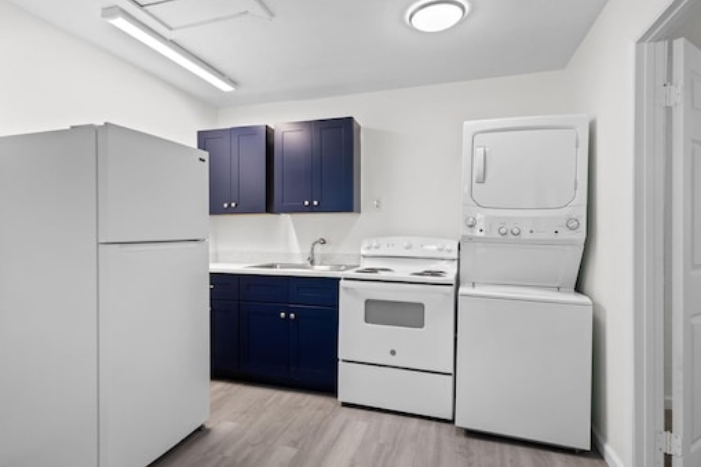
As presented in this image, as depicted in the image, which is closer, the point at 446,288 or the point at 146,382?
the point at 146,382

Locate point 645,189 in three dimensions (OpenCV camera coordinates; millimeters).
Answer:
(1309, -198, 1891)

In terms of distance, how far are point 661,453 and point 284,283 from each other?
7.58 ft

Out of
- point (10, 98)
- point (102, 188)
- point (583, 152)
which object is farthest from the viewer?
point (583, 152)

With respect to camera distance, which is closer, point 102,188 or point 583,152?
point 102,188

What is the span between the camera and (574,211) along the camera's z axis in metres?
2.49

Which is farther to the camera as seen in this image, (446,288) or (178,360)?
(446,288)

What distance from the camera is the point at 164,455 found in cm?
214

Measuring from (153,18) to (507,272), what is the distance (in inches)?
105

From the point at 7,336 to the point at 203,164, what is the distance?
134cm

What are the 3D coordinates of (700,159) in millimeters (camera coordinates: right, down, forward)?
(1580, -339, 1938)

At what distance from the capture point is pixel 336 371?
2.96 m

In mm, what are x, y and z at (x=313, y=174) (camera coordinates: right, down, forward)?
(-327, -508, 3401)

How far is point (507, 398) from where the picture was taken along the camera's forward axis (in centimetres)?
240

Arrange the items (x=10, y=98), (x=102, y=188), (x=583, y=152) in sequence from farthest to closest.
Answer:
1. (x=583, y=152)
2. (x=10, y=98)
3. (x=102, y=188)

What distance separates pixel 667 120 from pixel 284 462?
248cm

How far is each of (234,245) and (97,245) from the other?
2251mm

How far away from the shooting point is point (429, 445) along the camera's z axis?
235 cm

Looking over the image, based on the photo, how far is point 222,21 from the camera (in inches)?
90.6

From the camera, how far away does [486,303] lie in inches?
96.6

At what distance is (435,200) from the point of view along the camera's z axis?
3.48m

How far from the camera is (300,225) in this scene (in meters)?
3.79

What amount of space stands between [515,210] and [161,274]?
7.07 feet
